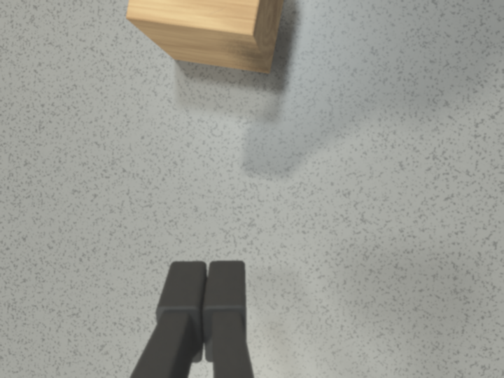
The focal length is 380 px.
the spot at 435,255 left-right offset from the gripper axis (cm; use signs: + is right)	+10
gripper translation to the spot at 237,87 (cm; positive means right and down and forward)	+1, -5, +9
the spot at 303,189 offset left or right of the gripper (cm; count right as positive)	+4
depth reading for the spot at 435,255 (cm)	17
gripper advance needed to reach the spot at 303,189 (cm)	7
